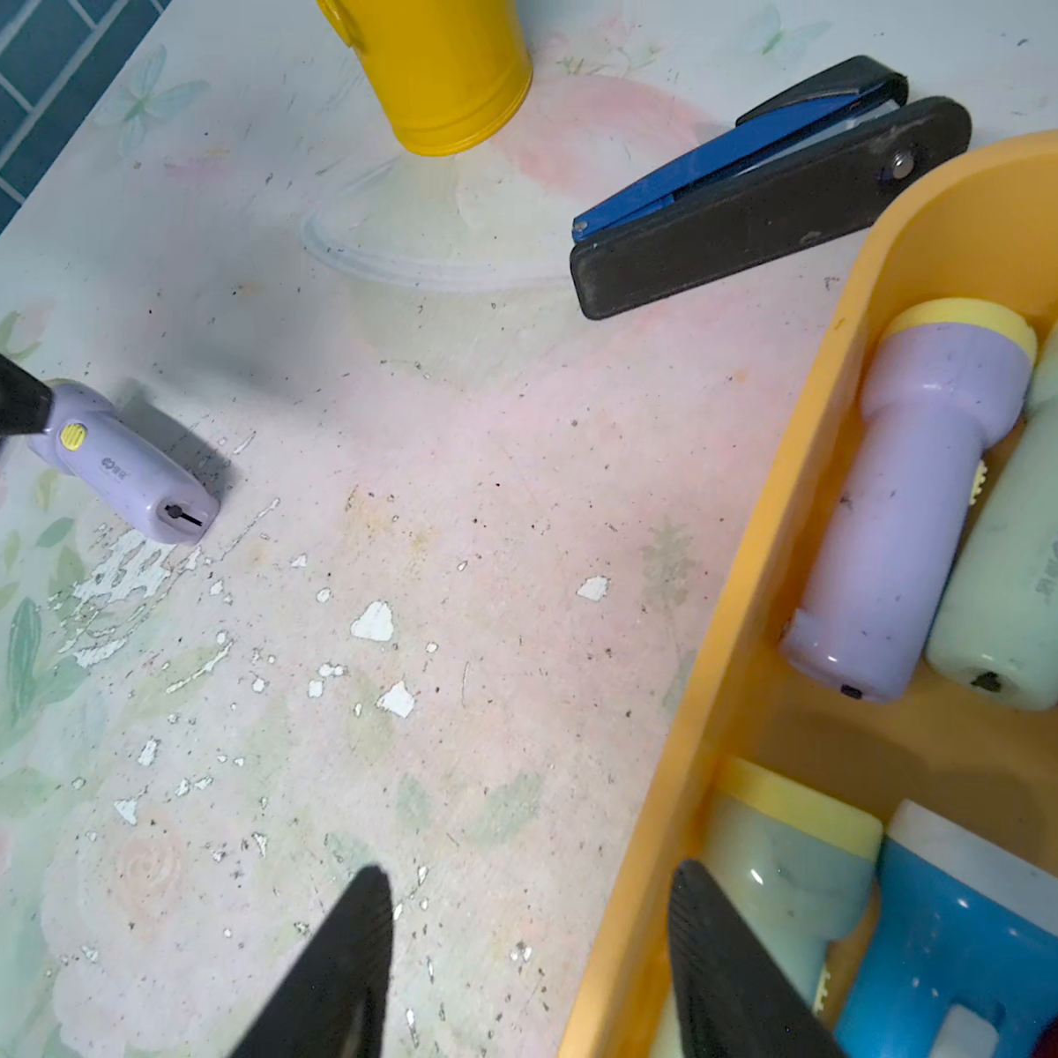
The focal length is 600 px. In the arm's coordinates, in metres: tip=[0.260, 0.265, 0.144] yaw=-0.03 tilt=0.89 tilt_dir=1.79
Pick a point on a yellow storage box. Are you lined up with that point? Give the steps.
Yellow storage box: at (941, 230)
Spot straight below the gripper: (624, 845)
Offset right in the picture ≈ 0.117 m
Offset up in the picture ≈ 0.168 m
Picture right, in the arm's axes = (cos(yaw), sin(yaw)) = (cos(-0.03), sin(-0.03)) = (1.000, -0.030)
Picture up, in the arm's axes = (-sin(yaw), cos(yaw)) = (0.030, 1.000)
Move = offset right · picture right + offset up · picture up = 0.117 · (1.000, -0.030) + 0.168 · (0.030, 1.000) = (0.122, 0.164) m
Goal = tip + move = (0.260, 0.265) + (0.122, 0.164) = (0.382, 0.429) m
Distance to move = √(0.122² + 0.164²) = 0.204 m
Lined up (within 0.02 m)? 0.204 ≥ 0.02, so no
